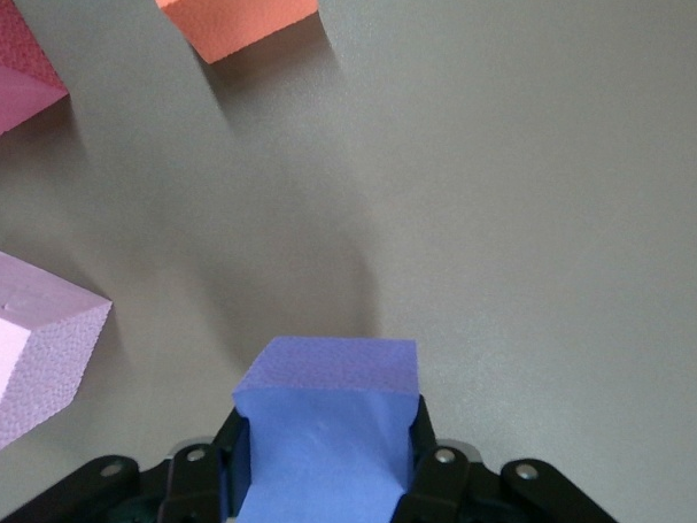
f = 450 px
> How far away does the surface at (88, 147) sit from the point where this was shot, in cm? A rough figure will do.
22 centimeters
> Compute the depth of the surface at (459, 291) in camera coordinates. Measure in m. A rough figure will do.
0.23 meters
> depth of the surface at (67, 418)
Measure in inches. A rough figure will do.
9 inches
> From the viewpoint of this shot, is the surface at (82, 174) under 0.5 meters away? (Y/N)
Y
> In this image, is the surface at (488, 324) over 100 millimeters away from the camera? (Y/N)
Y
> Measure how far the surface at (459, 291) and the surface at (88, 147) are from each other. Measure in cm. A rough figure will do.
20 centimeters
